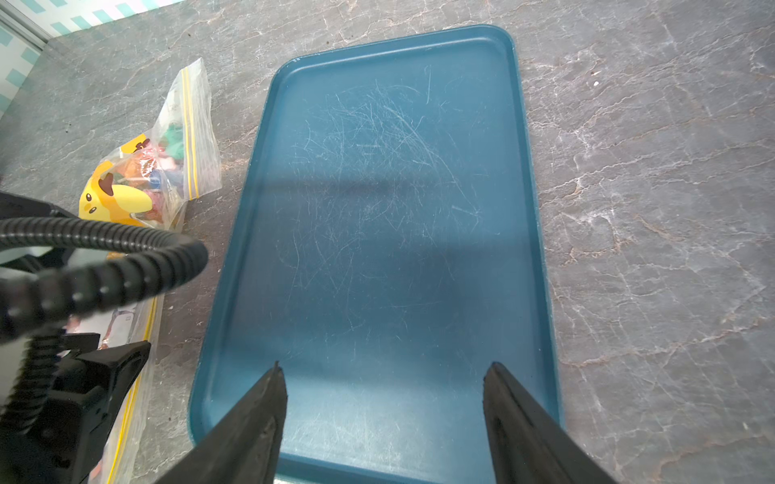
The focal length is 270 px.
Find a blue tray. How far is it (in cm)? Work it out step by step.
Pixel: (383, 279)
Edge pixels: (220, 282), (542, 247)
Size in pixels = √((542 − 220)² + (282 − 247)²) = 324 px
True size ≈ 28.2 cm
Depth = focal length × true size / size in pixels = 270 × 28.2 / 324 = 23.5 cm
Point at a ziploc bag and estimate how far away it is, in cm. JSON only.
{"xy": [162, 170], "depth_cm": 25.5}
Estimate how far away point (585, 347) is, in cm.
18.4
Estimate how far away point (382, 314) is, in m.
0.218
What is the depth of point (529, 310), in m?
0.196
